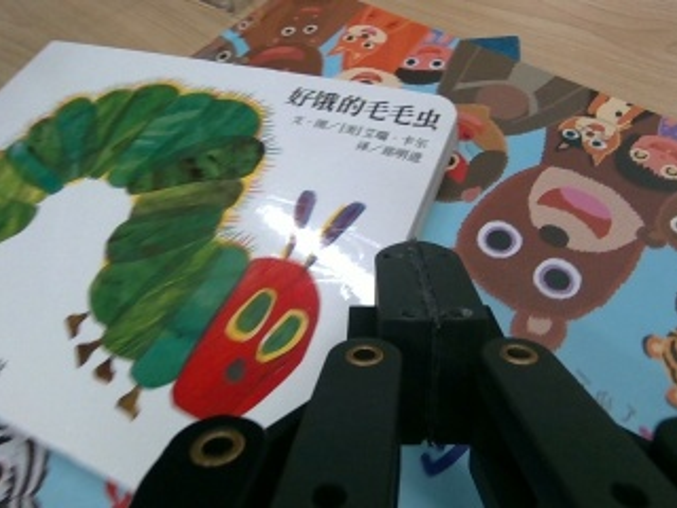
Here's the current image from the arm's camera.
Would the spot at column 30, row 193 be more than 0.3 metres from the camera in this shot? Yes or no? no
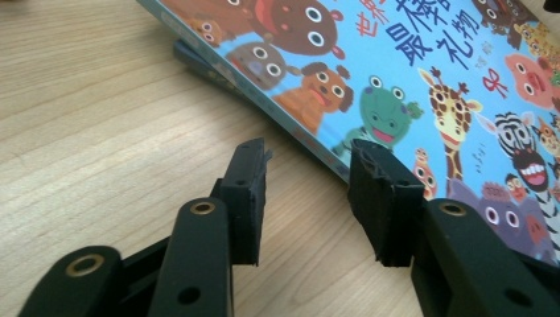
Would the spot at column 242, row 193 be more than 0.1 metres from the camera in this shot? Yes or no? no
